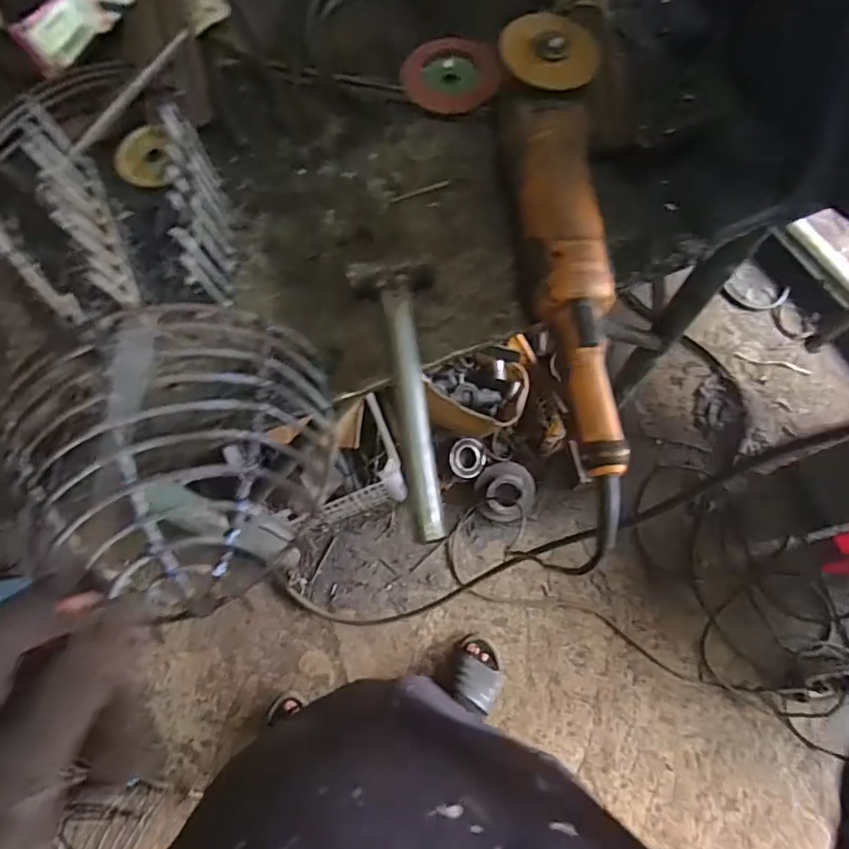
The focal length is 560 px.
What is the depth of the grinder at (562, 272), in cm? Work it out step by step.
Edge pixels: (556, 12), (586, 469)
Real size across the line of sight ≈ 36.2 cm
Size in pixels = √((586 - 556)² + (469 - 12)²) = 458 px
Depth = focal length · real size / size in pixels = 560 · 36.2 / 458 = 44.3 cm
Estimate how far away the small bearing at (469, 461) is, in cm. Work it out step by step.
Edge pixels: (467, 437), (467, 480)
Real size across the line of sight ≈ 9.7 cm
Size in pixels = 480 - 437 = 43 px
Depth = focal length · real size / size in pixels = 560 · 9.7 / 43 = 126.3 cm
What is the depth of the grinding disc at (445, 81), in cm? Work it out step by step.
Edge pixels: (399, 76), (502, 76)
Real size across the line of sight ≈ 10.3 cm
Size in pixels = 502 - 399 = 103 px
Depth = focal length · real size / size in pixels = 560 · 10.3 / 103 = 56.0 cm
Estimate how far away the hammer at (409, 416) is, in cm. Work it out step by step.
Edge pixels: (372, 263), (445, 537)
Real size across the line of sight ≈ 22.8 cm
Size in pixels = √((445 - 372)² + (537 - 263)²) = 284 px
Depth = focal length · real size / size in pixels = 560 · 22.8 / 284 = 45.0 cm
